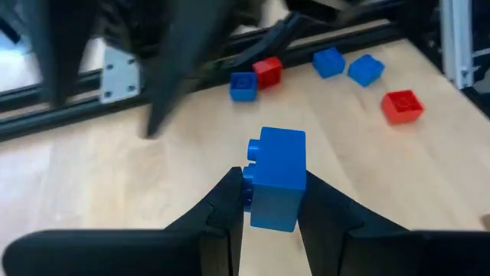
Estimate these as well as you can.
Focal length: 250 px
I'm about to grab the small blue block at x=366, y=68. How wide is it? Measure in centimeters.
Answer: around 3.7 cm
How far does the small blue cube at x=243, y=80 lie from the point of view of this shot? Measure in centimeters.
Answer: around 31.1 cm
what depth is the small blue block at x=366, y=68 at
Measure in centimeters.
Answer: around 31.1 cm
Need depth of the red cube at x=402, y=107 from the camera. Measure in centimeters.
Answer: around 27.6 cm
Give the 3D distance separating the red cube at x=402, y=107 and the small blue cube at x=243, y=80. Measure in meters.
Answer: around 0.186 m
